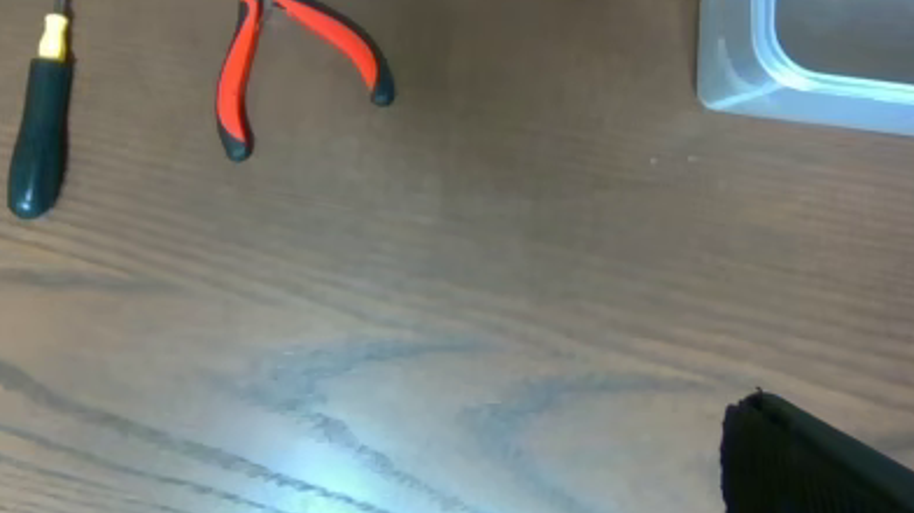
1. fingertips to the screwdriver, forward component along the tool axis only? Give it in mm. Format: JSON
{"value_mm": 250}
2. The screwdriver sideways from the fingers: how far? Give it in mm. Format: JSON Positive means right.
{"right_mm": -151}
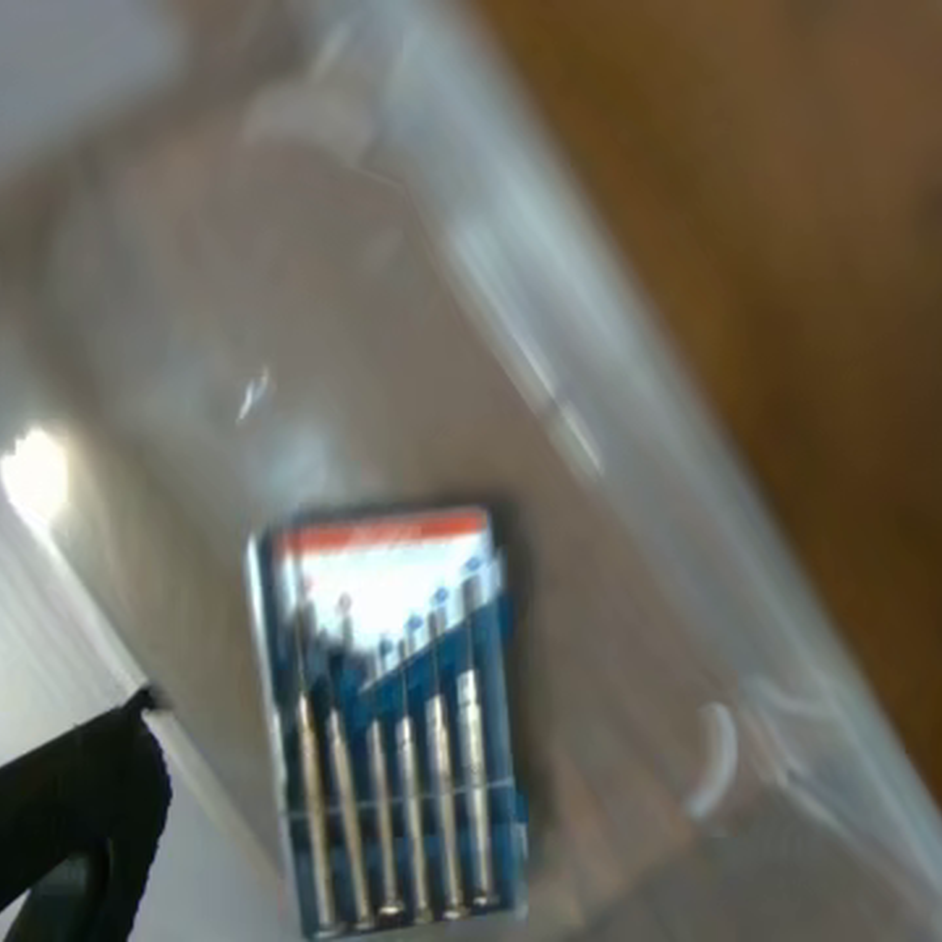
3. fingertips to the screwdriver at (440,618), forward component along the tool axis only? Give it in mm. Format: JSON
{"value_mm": 154}
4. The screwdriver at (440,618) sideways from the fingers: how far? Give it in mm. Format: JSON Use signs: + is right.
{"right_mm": -40}
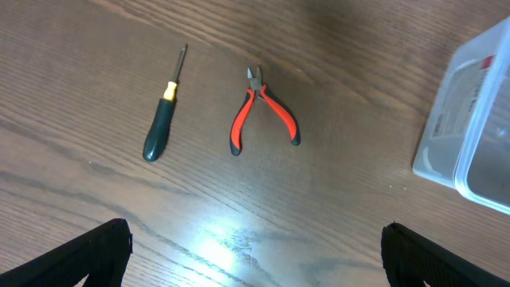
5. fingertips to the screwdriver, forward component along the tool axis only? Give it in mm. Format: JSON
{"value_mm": 203}
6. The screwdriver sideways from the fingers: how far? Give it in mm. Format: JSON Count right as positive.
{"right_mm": -120}
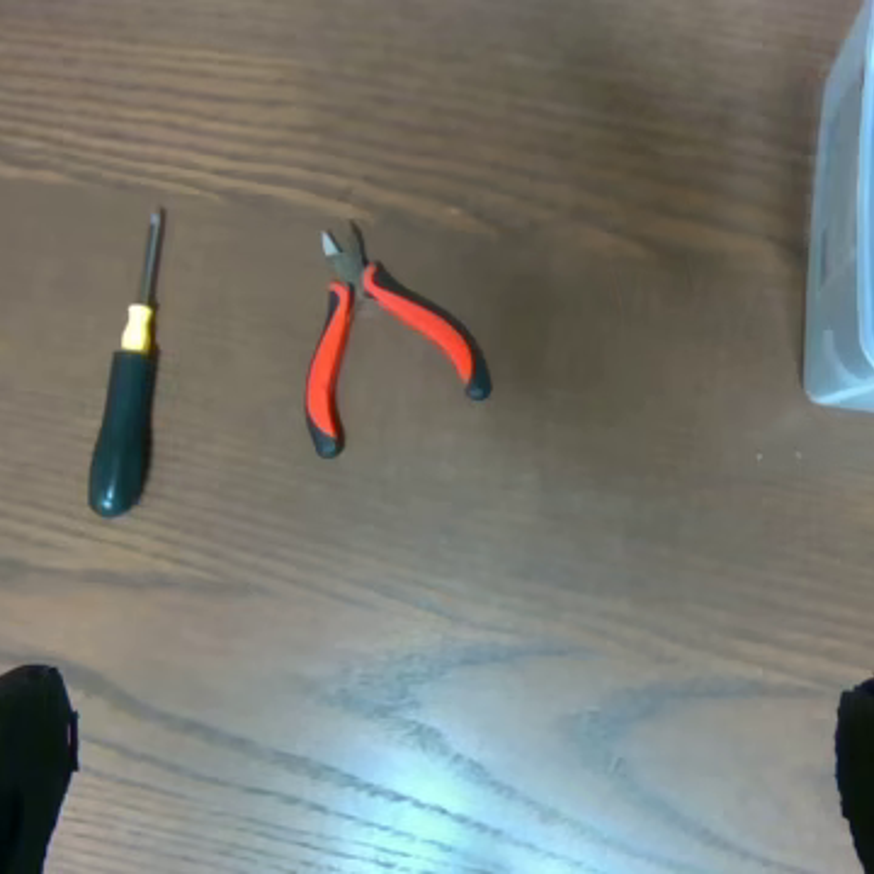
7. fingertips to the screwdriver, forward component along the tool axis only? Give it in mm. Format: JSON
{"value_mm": 244}
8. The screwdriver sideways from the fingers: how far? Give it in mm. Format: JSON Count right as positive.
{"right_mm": -152}
